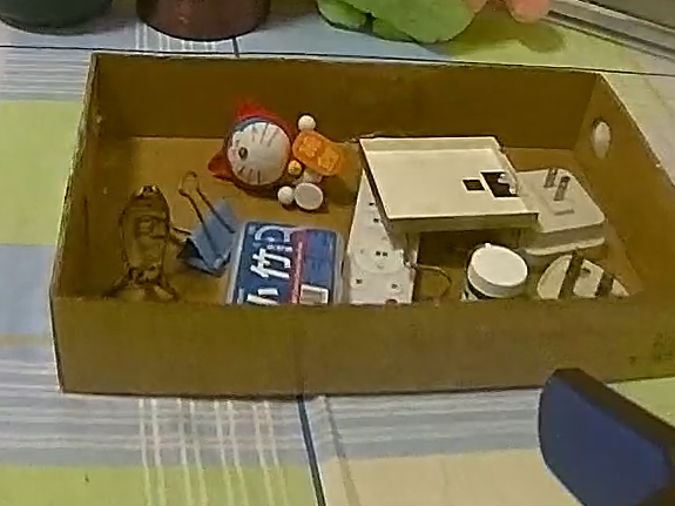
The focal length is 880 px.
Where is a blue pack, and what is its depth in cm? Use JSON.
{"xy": [289, 265], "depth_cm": 43.5}
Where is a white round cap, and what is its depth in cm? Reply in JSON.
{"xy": [492, 265], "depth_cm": 44.4}
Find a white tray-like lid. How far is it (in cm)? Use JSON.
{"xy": [437, 177], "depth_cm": 50.9}
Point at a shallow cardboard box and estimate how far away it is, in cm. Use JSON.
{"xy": [377, 353], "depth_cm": 39.1}
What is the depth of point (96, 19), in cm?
68.7
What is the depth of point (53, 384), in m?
0.402
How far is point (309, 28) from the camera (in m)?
0.702
